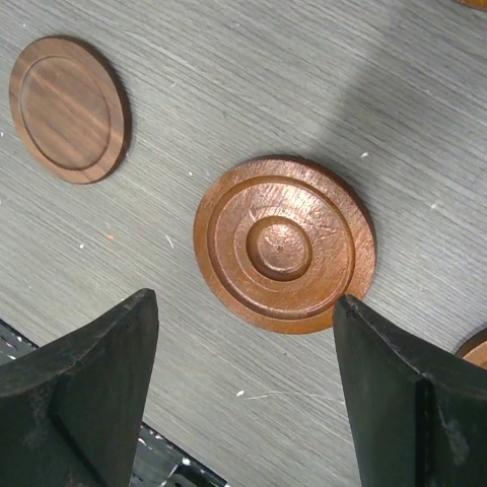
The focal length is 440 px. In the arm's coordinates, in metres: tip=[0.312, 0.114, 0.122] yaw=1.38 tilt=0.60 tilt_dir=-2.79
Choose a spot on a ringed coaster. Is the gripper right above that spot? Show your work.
Ringed coaster: at (284, 235)
Spot straight below the gripper: (310, 217)
Offset right in the image ~ -0.016 m
Offset up in the image ~ -0.013 m
Image right, in the arm's axes = (cos(yaw), sin(yaw)) = (cos(1.38), sin(1.38)) = (0.190, 0.982)
Image up, in the arm's axes = (-sin(yaw), cos(yaw)) = (-0.982, 0.190)
Move = offset right * image right + offset up * image up = -0.016 * (0.190, 0.982) + (-0.013) * (-0.982, 0.190) = (0.010, -0.018) m
Target = tip + move = (0.312, 0.114) + (0.010, -0.018) = (0.322, 0.096) m
Length of the move = sqrt(0.010**2 + (-0.018)**2) = 0.021 m
Lined up (within 0.02 m)? 0.021 >= 0.02, so no
